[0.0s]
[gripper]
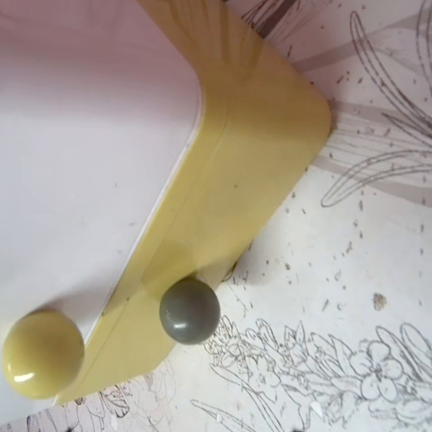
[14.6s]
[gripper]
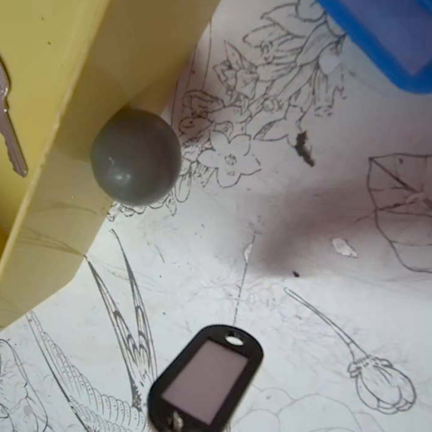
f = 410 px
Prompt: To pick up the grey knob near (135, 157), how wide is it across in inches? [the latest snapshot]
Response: approx. 1.1 inches

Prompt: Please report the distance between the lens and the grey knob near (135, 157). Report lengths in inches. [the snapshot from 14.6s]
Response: approx. 4.8 inches

